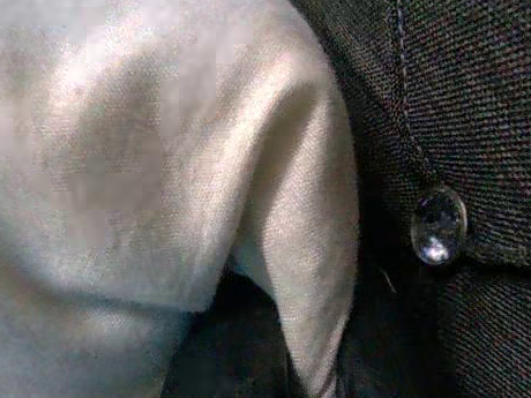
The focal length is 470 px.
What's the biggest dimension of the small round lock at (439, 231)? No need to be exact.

Judging from the image, the small round lock at (439, 231) is about 1 cm long.

